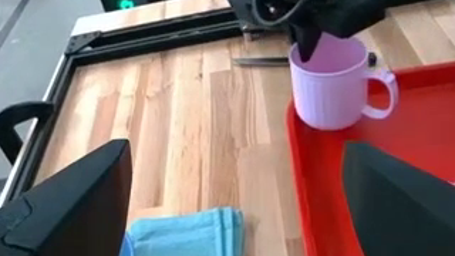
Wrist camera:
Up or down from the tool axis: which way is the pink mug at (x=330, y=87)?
down
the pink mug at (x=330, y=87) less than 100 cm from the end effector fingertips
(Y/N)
Y
